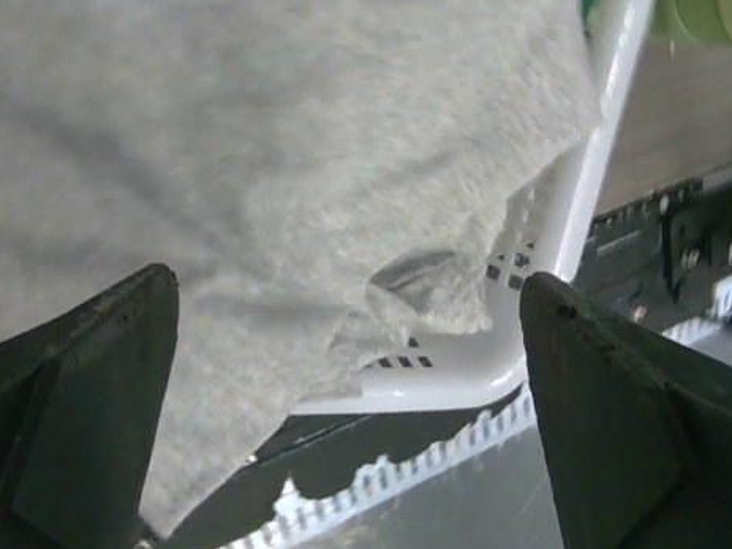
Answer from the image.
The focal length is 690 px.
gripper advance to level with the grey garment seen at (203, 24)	0.083 m.
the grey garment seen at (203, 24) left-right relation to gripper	Left.
